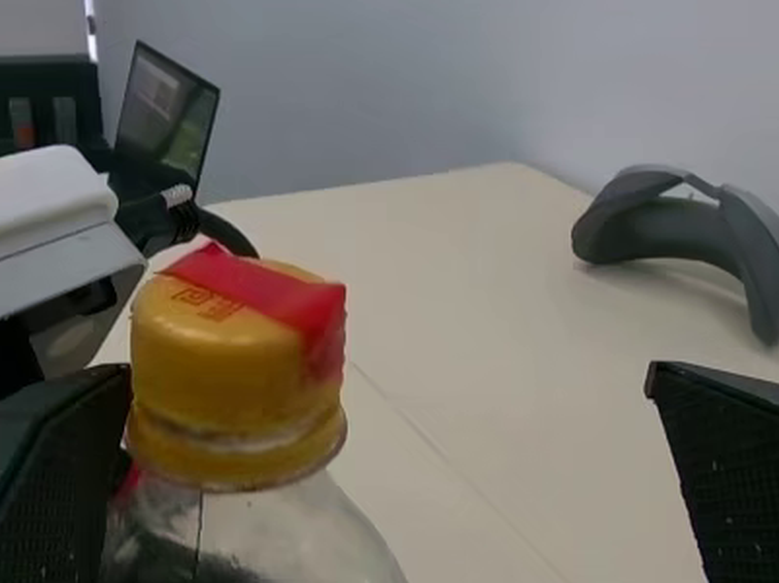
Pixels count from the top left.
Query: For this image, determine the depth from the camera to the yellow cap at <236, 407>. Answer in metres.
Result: 0.091 m.
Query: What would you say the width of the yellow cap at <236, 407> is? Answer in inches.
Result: 1.0 in.
